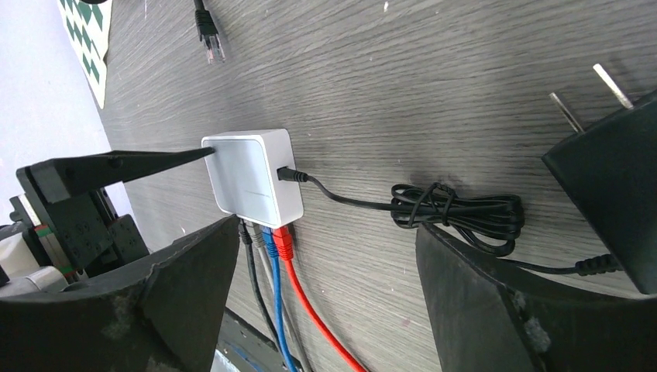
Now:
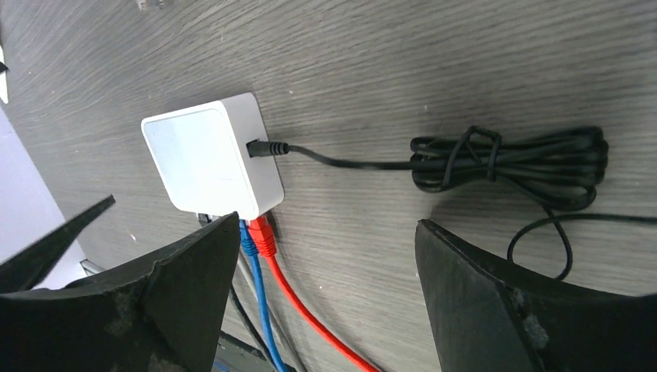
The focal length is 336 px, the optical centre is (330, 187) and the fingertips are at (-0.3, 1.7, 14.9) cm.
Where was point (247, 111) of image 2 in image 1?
[280, 143]
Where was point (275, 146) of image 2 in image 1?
[297, 174]
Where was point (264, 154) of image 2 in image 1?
[289, 180]
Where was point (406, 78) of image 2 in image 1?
[386, 138]
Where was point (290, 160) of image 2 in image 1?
[306, 185]
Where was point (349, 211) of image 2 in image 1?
[345, 232]
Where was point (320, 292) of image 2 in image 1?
[322, 295]
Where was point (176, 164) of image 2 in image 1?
[223, 176]
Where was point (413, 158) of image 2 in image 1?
[392, 201]
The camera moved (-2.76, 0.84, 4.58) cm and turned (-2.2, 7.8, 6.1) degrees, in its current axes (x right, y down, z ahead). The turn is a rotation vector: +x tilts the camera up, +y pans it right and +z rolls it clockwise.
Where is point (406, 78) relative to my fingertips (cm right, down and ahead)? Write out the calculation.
In image 1: (386, 138)
Lens distortion: small
Corrected for the turn = (386, 138) rotated by (2.2, -7.8, -6.1) degrees = (334, 122)
Shift in x = 334 - 406 = -72 px
Pixels from centre = 334 - 330 = 4 px
Depth = (focal length * move right - pixels from centre * move ahead) / shift = (336 * (-2.76) - 4 * 4.58) / (-72) = (-927.36 - 18.32) / (-72) = -945.68 / (-72) = 13.1 cm
Right of the camera = (x - centre x) * depth / focal length = (406 - 330) * 13.1 / 336 = 3.0 cm
Down from the camera = (y - centre y) * depth / focal length = (78 - 187) * 13.1 / 336 = -4.2 cm
Offset = (right, down, depth) - fingertips = (3.0, -4.2, 13.1) - (-0.3, 1.7, 14.9) = (3.3, -5.9, -1.8) cm
Between the fingers? no
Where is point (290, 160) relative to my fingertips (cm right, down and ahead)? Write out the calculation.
In image 1: (306, 185)
Lens distortion: small
Corrected for the turn = (306, 185) rotated by (2.2, -7.8, -6.1) degrees = (259, 177)
Shift in x = 259 - 290 = -31 px
Pixels from centre = 259 - 330 = -71 px
Depth = (focal length * move right - pixels from centre * move ahead) / shift = (336 * (-2.76) - (-71) * 4.58) / (-31) = (-927.36 - (-325.18)) / (-31) = -602.18 / (-31) = 19.4 cm
Right of the camera = (x - centre x) * depth / focal length = (290 - 330) * 19.4 / 336 = -2.3 cm
Down from the camera = (y - centre y) * depth / focal length = (160 - 187) * 19.4 / 336 = -1.6 cm
Offset = (right, down, depth) - fingertips = (-2.3, -1.6, 19.4) - (-0.3, 1.7, 14.9) = (-2.0, -3.3, 4.5) cm
Between the fingers? no
